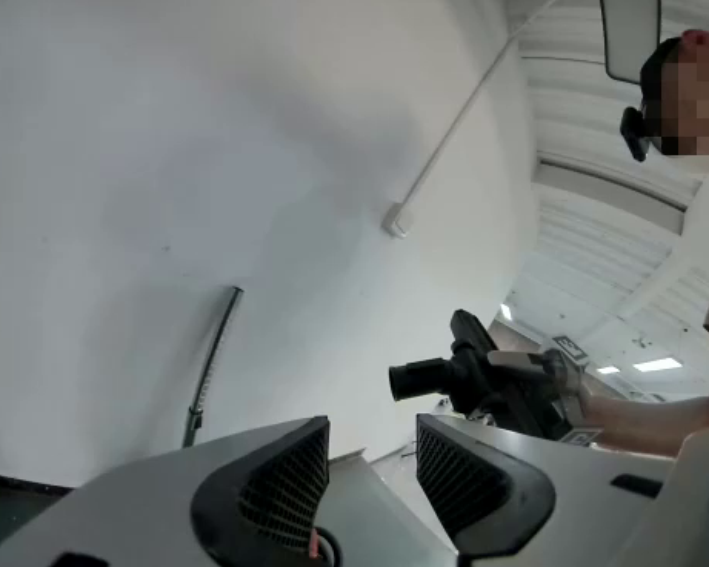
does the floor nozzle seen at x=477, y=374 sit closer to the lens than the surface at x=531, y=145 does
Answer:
yep
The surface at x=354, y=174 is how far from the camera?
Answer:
63.7 cm
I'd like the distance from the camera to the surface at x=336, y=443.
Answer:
119.0 cm
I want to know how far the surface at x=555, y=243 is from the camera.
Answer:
207.5 cm
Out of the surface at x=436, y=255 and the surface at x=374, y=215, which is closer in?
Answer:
the surface at x=374, y=215
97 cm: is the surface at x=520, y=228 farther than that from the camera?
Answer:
yep
